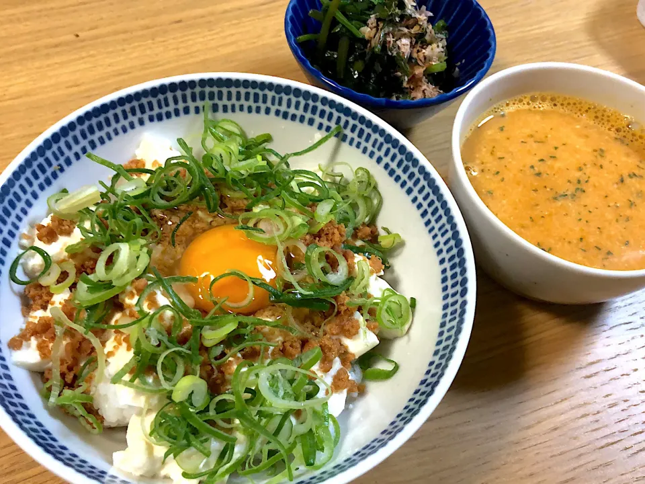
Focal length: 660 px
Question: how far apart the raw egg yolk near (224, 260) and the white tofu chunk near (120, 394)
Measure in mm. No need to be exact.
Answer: I get 67 mm.

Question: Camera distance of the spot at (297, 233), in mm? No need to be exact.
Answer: Estimated at 274 mm.

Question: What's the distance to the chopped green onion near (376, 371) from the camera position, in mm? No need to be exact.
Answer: That's 270 mm.

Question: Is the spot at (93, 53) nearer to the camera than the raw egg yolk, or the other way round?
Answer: Going with the raw egg yolk.

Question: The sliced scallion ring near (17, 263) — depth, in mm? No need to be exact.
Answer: I'd estimate 262 mm.

